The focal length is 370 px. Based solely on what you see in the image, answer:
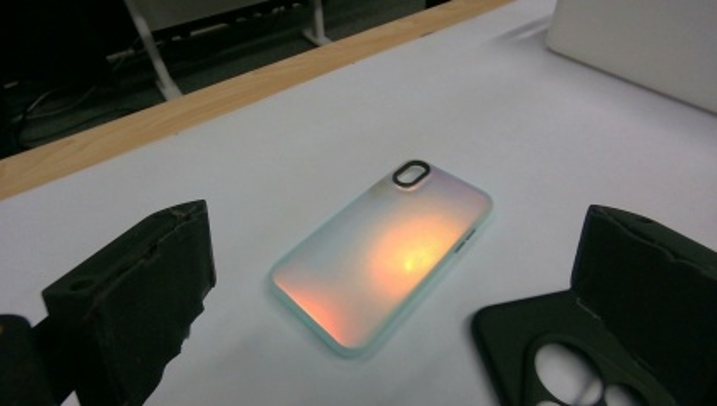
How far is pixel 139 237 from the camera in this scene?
67 mm

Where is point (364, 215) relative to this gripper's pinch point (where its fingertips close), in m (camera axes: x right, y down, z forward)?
(-0.006, 0.001, 0.141)

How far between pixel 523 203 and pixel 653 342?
20.1cm

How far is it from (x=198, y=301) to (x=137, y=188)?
0.24 meters

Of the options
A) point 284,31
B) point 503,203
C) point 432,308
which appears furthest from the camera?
point 284,31

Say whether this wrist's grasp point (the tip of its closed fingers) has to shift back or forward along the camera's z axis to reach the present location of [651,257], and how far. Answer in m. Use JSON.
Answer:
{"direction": "back", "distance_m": 0.044}

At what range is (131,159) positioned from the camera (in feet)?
0.99

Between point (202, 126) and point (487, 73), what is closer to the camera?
point (202, 126)

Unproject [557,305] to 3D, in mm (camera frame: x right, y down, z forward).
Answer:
(107, 55, 196)

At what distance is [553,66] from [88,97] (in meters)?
1.82

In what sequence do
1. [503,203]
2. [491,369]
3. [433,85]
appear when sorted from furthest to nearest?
[433,85] > [503,203] > [491,369]

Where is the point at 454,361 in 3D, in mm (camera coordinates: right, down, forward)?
(49, 81, 187)

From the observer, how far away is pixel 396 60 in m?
0.41

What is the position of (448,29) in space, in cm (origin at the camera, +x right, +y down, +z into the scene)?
(11.4, -21.9, 46.0)

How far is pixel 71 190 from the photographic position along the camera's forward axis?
0.913ft

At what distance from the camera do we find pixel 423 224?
24.5cm

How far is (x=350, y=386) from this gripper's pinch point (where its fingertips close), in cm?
10.7

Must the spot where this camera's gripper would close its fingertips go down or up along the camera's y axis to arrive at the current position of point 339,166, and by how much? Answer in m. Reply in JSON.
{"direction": "up", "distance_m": 0.037}

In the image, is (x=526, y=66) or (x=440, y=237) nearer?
(x=440, y=237)

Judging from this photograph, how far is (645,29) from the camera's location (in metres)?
0.33

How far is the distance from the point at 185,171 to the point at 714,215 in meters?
0.38

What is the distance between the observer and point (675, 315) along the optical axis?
6.5cm

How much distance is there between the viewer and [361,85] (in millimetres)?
374

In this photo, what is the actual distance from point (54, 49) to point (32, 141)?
0.35m

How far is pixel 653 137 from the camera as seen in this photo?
1.005ft

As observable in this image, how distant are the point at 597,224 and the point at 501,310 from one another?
0.13 meters

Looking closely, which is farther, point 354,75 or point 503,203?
point 354,75
